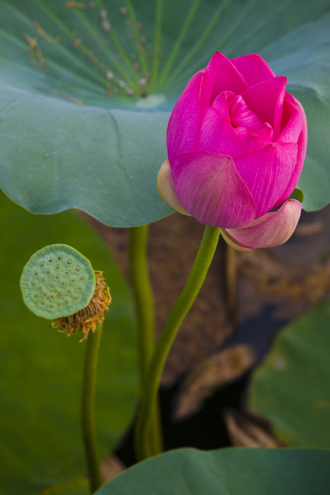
The pink lotus flower @ (236, 151) is approximately 7.9 centimetres in width.
The pink petal @ (298, 138) and the green lotus seed pod @ (57, 282) are 17.1 centimetres apart.
Between the pale pink petal tip @ (269, 227) and the lotus stem @ (171, 334), the greater distance from the camera belongs to the lotus stem.
